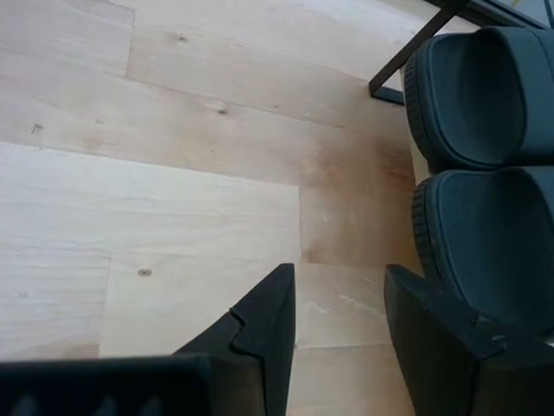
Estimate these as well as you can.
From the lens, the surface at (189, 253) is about 195 mm away.
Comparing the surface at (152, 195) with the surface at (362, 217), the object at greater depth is the surface at (362, 217).
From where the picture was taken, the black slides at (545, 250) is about 169 mm away.
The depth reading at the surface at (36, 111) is 189 mm.
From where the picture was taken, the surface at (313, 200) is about 232 mm away.
